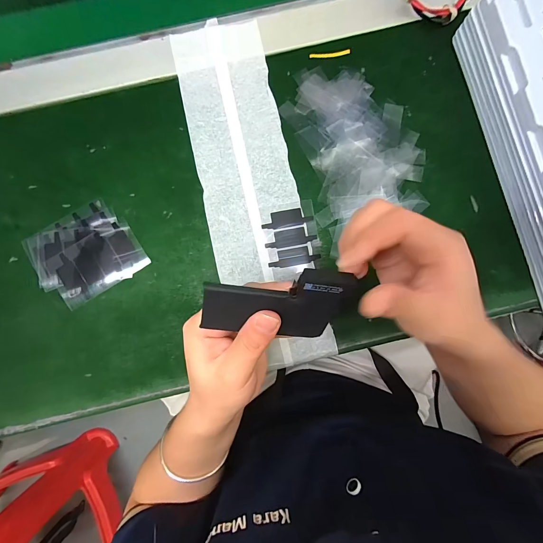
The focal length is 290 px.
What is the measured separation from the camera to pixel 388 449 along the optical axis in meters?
0.26

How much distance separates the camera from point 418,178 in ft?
0.93

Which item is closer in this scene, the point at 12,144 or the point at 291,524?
the point at 291,524

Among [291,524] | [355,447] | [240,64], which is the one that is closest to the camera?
[291,524]

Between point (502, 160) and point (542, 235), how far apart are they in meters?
0.08

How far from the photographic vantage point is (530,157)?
24.8 cm

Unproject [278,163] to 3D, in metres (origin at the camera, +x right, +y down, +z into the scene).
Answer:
(0.007, -0.105, 0.286)

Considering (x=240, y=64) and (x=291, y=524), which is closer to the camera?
(x=291, y=524)

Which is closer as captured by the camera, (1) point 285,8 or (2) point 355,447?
(2) point 355,447

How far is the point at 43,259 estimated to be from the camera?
0.910 feet

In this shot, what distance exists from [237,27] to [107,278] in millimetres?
278

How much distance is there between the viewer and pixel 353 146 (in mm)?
286

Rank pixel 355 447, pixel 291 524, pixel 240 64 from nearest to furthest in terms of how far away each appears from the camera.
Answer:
pixel 291 524
pixel 355 447
pixel 240 64

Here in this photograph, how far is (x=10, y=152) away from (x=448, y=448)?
486 millimetres

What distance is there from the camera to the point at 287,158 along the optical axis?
0.29 meters

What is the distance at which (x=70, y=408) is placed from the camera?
0.883 feet

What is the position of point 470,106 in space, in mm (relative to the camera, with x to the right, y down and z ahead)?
(195, -162, 288)

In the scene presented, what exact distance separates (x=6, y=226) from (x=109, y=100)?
15.6 centimetres

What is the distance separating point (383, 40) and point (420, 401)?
517 mm

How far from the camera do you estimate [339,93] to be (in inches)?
11.41

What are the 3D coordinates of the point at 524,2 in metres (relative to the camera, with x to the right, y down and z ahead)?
(0.210, -0.222, 0.243)

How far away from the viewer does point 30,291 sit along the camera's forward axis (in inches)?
10.83

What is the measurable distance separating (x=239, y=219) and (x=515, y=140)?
0.25 m
